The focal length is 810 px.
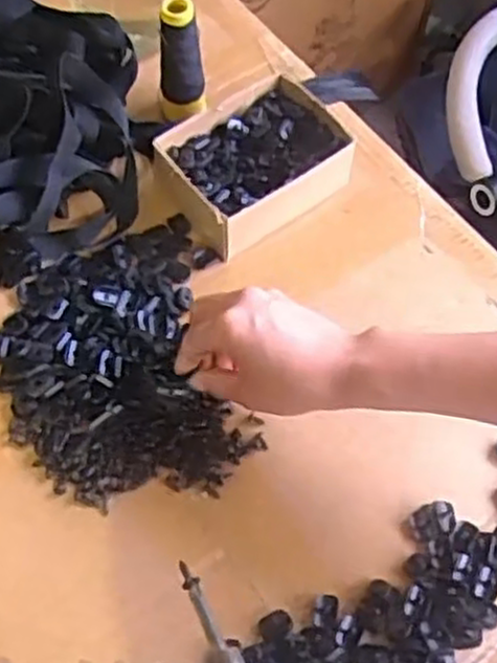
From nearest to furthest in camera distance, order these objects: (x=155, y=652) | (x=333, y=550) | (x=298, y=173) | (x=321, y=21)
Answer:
1. (x=155, y=652)
2. (x=333, y=550)
3. (x=298, y=173)
4. (x=321, y=21)

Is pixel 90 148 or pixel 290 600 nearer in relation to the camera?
pixel 290 600

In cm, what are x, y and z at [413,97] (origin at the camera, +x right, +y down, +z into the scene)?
(27.3, -38.5, 132.3)

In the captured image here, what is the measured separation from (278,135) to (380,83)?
48.60 inches

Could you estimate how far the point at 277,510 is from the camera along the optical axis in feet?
1.726

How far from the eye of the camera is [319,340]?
48.9cm

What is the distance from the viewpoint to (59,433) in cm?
53.7

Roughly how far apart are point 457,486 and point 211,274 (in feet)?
0.752

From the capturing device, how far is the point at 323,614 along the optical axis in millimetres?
484

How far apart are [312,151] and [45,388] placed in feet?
0.886

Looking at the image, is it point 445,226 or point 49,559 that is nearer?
point 49,559

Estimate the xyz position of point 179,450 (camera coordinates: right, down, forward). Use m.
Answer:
(-0.045, 0.078, 0.539)

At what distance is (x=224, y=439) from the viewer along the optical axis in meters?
0.545

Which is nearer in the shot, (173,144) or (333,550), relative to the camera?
(333,550)

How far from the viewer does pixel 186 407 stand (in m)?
0.549

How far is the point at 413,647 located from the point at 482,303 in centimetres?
25.9

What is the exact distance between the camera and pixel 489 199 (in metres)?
1.162

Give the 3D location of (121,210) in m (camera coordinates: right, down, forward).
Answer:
(-0.097, -0.093, 0.619)

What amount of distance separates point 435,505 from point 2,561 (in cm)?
26.7

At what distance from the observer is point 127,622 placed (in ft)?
1.575

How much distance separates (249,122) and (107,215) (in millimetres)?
135

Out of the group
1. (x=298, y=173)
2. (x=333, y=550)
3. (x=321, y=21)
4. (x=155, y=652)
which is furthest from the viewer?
(x=321, y=21)

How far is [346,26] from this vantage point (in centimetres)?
156.0
